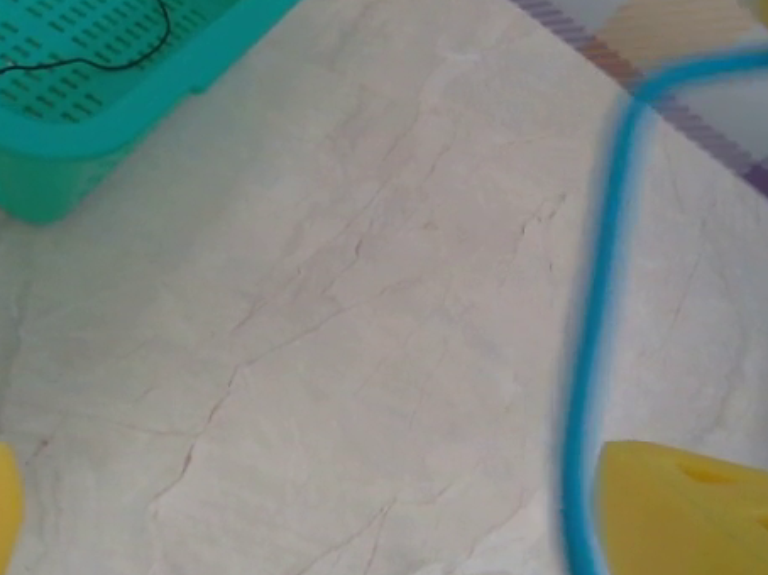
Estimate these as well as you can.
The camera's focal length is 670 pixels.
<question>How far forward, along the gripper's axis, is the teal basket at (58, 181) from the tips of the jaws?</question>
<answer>0.163 m</answer>
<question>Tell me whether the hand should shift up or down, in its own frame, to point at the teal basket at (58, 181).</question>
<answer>down</answer>
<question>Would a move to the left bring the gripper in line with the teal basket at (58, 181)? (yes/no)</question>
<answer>yes</answer>
